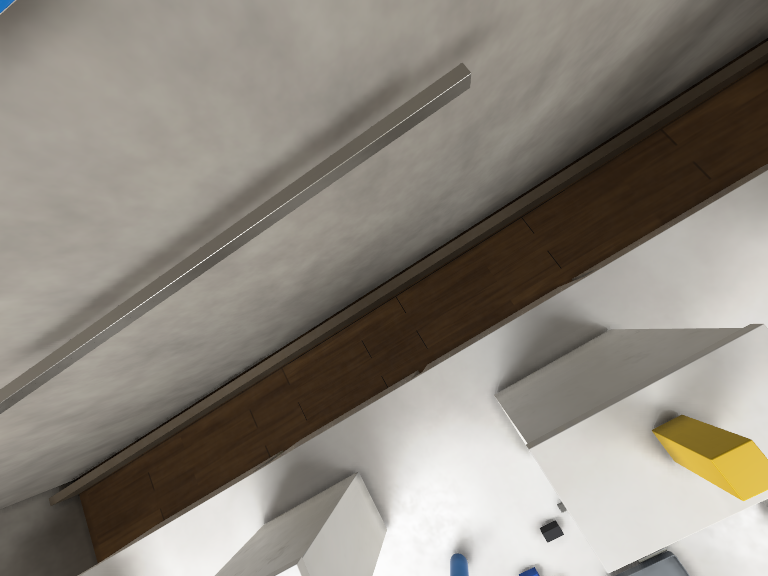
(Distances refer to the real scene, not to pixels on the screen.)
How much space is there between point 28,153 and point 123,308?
30.9 cm

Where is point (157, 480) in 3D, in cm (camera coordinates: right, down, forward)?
(-174.8, 148.5, 232.2)

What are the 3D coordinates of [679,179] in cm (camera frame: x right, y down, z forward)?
(181.7, -66.7, 185.0)

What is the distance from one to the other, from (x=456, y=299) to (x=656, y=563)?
54.91 inches

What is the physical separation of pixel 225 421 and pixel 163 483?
0.70m

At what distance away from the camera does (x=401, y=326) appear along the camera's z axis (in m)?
2.09

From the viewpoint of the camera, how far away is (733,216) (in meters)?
1.01

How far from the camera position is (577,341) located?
1.06 metres

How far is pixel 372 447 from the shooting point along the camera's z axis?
115.5 cm

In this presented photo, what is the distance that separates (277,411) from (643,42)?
272.3 centimetres

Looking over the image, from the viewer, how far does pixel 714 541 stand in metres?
0.91

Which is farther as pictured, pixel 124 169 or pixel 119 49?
pixel 124 169

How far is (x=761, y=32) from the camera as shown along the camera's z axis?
5.597 ft

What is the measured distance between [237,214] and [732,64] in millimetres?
2763

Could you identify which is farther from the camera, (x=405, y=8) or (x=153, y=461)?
(x=153, y=461)

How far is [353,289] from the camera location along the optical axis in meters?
1.91

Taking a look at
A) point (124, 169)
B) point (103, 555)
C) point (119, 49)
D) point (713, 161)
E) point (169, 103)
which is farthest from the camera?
point (103, 555)

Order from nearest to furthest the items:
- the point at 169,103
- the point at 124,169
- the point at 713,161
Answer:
1. the point at 169,103
2. the point at 124,169
3. the point at 713,161

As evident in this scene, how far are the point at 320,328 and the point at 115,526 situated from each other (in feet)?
7.62

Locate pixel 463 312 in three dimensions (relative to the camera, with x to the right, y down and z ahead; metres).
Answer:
(0.532, 0.164, 2.013)

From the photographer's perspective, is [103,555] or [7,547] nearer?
[7,547]

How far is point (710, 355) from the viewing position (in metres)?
0.54

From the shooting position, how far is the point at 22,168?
45.3cm
